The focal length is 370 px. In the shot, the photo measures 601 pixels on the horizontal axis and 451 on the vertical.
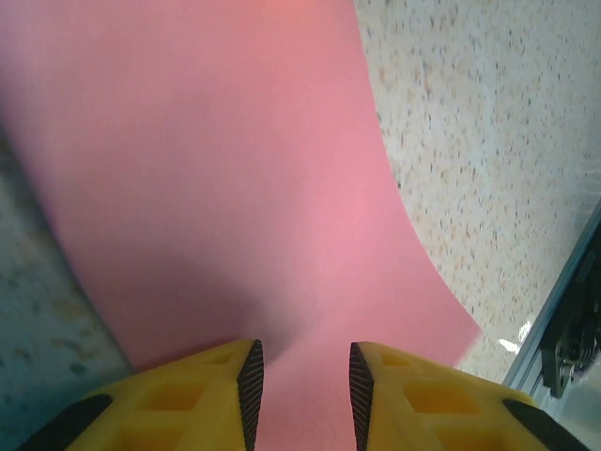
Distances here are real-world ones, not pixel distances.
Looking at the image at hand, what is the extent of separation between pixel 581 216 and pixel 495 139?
0.201 metres

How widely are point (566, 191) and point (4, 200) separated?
32.6 centimetres

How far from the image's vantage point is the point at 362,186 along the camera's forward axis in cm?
11.6

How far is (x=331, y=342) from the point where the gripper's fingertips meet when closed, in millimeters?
23

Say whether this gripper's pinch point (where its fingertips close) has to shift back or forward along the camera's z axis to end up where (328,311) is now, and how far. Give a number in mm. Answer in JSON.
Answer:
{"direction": "forward", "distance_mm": 18}

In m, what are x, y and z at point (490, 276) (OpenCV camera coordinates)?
(0.102, 0.028, 0.195)

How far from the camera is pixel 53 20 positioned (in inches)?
2.37

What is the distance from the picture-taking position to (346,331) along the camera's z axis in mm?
119

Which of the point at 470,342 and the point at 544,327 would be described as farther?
the point at 544,327

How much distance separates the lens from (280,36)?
0.293ft

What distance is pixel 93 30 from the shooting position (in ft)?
0.209

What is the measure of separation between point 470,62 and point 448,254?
0.267ft

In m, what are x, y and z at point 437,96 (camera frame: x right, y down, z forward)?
(0.052, -0.049, 0.138)

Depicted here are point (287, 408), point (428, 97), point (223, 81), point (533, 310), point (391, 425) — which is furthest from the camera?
point (533, 310)

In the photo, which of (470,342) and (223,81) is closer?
(223,81)

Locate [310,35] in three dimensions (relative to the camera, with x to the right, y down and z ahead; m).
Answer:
(0.003, -0.050, 0.095)

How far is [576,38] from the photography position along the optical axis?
0.238 meters

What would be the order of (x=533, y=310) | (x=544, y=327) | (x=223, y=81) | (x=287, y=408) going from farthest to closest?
(x=544, y=327)
(x=533, y=310)
(x=287, y=408)
(x=223, y=81)

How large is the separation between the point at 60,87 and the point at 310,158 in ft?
0.191

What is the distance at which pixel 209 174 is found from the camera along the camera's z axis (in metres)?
0.081

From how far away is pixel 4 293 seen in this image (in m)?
0.060

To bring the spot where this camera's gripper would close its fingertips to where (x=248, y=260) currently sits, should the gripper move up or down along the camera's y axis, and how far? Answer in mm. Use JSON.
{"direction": "up", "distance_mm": 26}

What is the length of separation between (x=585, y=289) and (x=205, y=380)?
0.355 m

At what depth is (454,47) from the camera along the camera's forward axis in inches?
5.61

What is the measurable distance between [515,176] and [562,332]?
0.162 meters

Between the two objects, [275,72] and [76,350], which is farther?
[275,72]

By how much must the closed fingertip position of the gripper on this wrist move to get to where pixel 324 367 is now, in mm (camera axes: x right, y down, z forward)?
(6, 11, 22)
